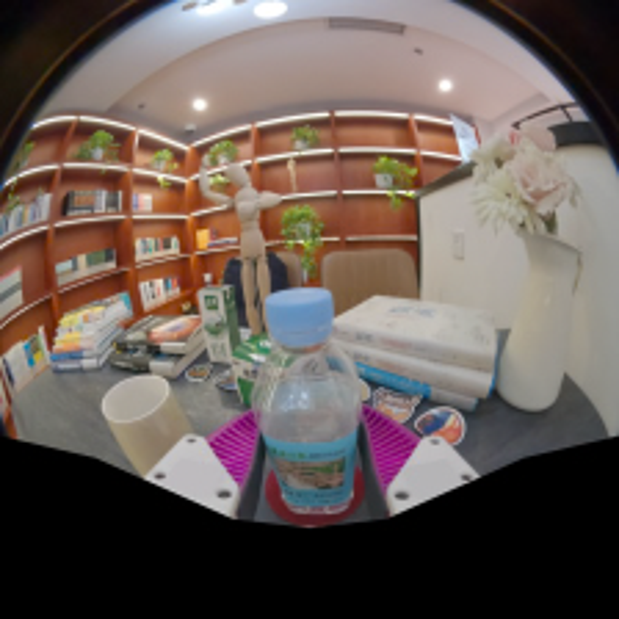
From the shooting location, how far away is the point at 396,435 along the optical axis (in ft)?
0.33

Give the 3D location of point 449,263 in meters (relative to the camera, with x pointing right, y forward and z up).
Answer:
(0.531, 0.810, 0.170)

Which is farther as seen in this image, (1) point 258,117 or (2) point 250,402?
(1) point 258,117

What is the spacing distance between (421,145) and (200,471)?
9.157 ft

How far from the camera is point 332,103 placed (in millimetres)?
1720

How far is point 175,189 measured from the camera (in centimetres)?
218.3

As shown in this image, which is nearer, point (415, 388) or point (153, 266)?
point (415, 388)

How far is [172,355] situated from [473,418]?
47.4 cm

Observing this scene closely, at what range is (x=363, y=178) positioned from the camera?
2.10m

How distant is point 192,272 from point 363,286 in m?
2.12

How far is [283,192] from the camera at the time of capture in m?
2.23

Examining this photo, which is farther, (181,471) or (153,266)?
(153,266)

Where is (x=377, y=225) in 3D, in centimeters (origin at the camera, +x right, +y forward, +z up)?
(65.1, 222.0, 81.6)

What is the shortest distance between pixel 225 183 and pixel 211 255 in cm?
83.0

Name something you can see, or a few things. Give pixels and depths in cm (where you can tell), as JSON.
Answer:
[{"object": "cream cup", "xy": [145, 421], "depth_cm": 13.8}, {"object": "capped water bottle", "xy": [310, 415]}, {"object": "bench", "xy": [70, 421]}]

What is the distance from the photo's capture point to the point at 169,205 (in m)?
2.15

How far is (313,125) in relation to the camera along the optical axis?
1967 mm

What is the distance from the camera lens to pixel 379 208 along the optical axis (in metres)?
2.17
